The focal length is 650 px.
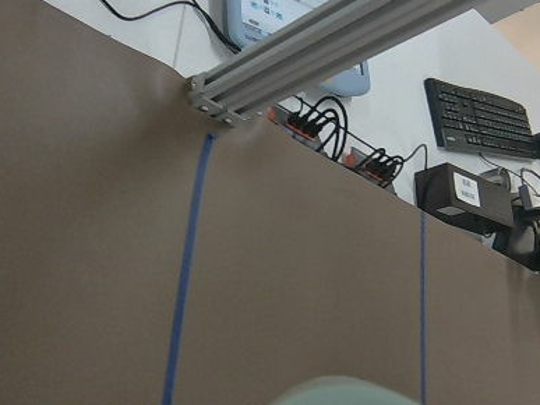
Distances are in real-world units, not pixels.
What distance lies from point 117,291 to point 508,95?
124.2 cm

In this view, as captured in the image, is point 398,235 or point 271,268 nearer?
point 271,268

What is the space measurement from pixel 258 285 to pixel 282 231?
0.245ft

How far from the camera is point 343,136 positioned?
3.255 feet

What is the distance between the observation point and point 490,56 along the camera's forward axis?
1.513m

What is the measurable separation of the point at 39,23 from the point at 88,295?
0.798 ft

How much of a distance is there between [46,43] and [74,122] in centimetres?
7.4

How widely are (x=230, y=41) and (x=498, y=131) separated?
0.775 metres

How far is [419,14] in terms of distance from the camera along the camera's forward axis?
1.703ft

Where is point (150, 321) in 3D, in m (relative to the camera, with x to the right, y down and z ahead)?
(-0.106, 0.106, 0.584)

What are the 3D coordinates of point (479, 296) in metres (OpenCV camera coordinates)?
(0.327, 0.147, 1.003)

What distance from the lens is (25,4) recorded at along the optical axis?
57.2 centimetres

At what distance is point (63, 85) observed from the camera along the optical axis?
57.9cm

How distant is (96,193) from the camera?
22.72 inches

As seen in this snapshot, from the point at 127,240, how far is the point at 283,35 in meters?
0.233

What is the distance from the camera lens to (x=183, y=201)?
641 millimetres

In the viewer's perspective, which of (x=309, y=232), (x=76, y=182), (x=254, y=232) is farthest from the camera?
(x=309, y=232)

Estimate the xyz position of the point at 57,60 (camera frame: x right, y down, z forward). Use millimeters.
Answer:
(-189, -126, 581)

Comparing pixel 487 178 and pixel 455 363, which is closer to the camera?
pixel 455 363

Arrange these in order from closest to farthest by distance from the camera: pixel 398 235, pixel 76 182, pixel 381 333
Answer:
1. pixel 76 182
2. pixel 381 333
3. pixel 398 235

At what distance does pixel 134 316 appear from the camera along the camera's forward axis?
57.5 cm

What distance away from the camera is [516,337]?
106.1 centimetres

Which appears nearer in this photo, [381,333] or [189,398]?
[189,398]
